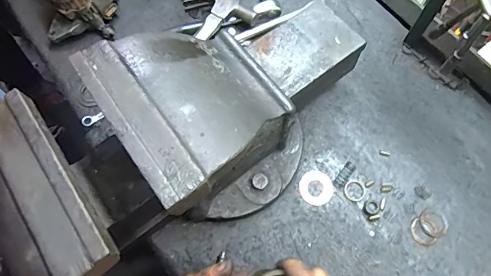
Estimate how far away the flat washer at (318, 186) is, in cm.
62.2
